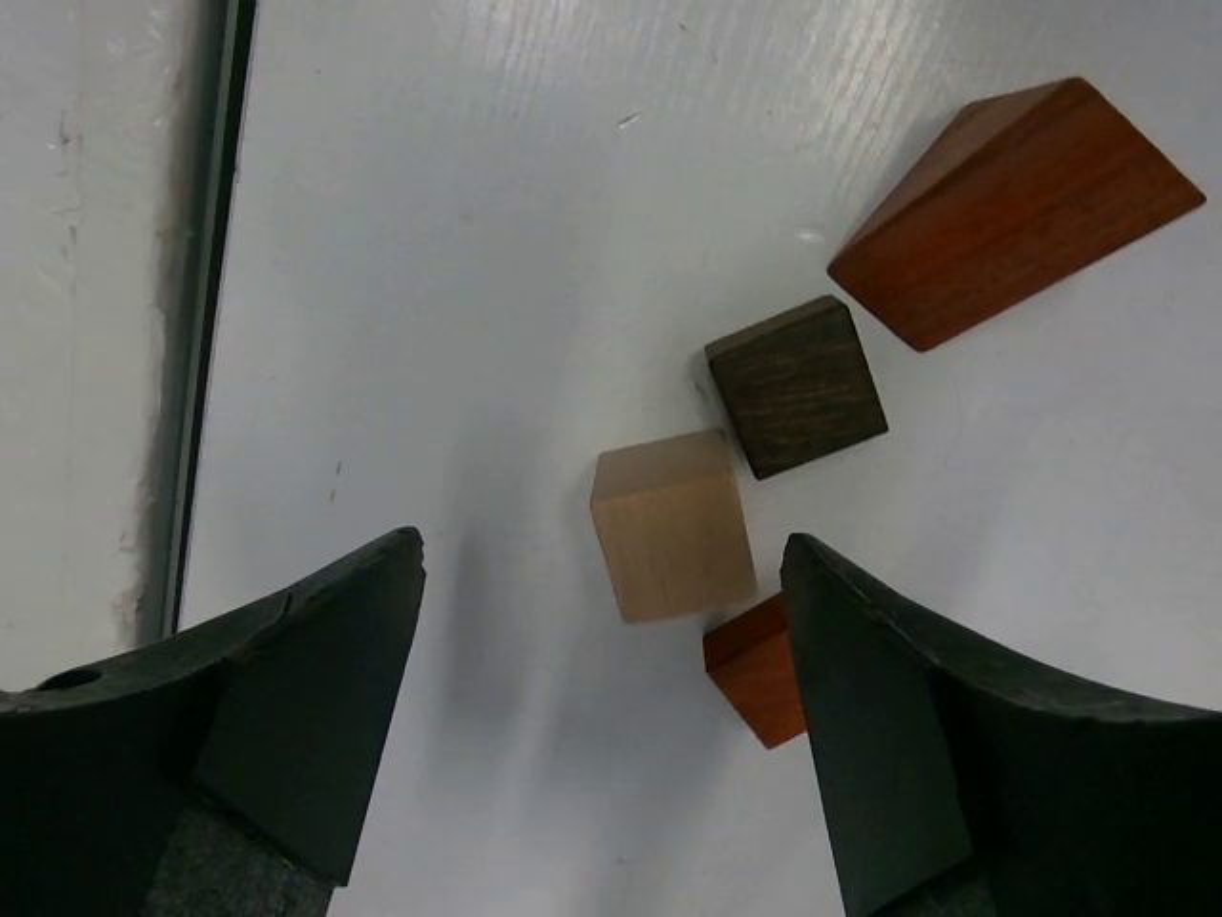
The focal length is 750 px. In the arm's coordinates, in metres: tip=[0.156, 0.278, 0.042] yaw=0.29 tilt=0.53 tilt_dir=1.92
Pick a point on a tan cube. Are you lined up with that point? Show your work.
Tan cube: at (669, 522)
Spot straight below the gripper: (600, 541)
Gap right in the picture: about 0.014 m
Gap up in the picture: about 0.005 m
Picture right, in the arm's axes = (cos(yaw), sin(yaw)) = (cos(0.29), sin(0.29)) = (0.958, 0.286)
Picture up, in the arm's axes = (-sin(yaw), cos(yaw)) = (-0.286, 0.958)
Move = gap right * picture right + gap up * picture up = 0.014 * (0.958, 0.286) + 0.005 * (-0.286, 0.958) = (0.012, 0.009) m
Target = tip + move = (0.156, 0.278) + (0.012, 0.009) = (0.168, 0.287) m
Distance to move = sqrt(0.012^2 + 0.009^2) = 0.015 m
Lined up (within 0.02 m)? 0.015 < 0.02, so yes
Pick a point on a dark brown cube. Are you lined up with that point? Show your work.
Dark brown cube: at (797, 384)
Spot straight below the gripper: (600, 541)
Gap right in the picture: about 0.040 m
Gap up in the picture: about 0.030 m
Picture right, in the arm's axes = (cos(yaw), sin(yaw)) = (cos(0.29), sin(0.29)) = (0.958, 0.286)
Picture up, in the arm's axes = (-sin(yaw), cos(yaw)) = (-0.286, 0.958)
Move = gap right * picture right + gap up * picture up = 0.040 * (0.958, 0.286) + 0.030 * (-0.286, 0.958) = (0.030, 0.040) m
Target = tip + move = (0.156, 0.278) + (0.030, 0.040) = (0.186, 0.318) m
Distance to move = sqrt(0.030^2 + 0.040^2) = 0.050 m
Lined up (within 0.02 m)? 0.050 >= 0.02, so no
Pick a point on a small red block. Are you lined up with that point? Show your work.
Small red block: at (755, 669)
Spot straight below the gripper: (600, 541)
Gap right in the picture: about 0.036 m
Gap up in the picture: about -0.041 m
Picture right, in the arm's axes = (cos(yaw), sin(yaw)) = (cos(0.29), sin(0.29)) = (0.958, 0.286)
Picture up, in the arm's axes = (-sin(yaw), cos(yaw)) = (-0.286, 0.958)
Move = gap right * picture right + gap up * picture up = 0.036 * (0.958, 0.286) + (-0.041) * (-0.286, 0.958) = (0.046, -0.029) m
Target = tip + move = (0.156, 0.278) + (0.046, -0.029) = (0.202, 0.249) m
Distance to move = sqrt(0.046^2 + (-0.029)^2) = 0.054 m
Lined up (within 0.02 m)? 0.054 >= 0.02, so no
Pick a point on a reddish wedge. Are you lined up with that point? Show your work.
Reddish wedge: at (1012, 211)
Spot straight below the gripper: (600, 541)
Gap right in the picture: about 0.072 m
Gap up in the picture: about 0.064 m
Picture right, in the arm's axes = (cos(yaw), sin(yaw)) = (cos(0.29), sin(0.29)) = (0.958, 0.286)
Picture up, in the arm's axes = (-sin(yaw), cos(yaw)) = (-0.286, 0.958)
Move = gap right * picture right + gap up * picture up = 0.072 * (0.958, 0.286) + 0.064 * (-0.286, 0.958) = (0.051, 0.082) m
Target = tip + move = (0.156, 0.278) + (0.051, 0.082) = (0.207, 0.360) m
Distance to move = sqrt(0.051^2 + 0.082^2) = 0.097 m
Lined up (within 0.02 m)? 0.097 >= 0.02, so no
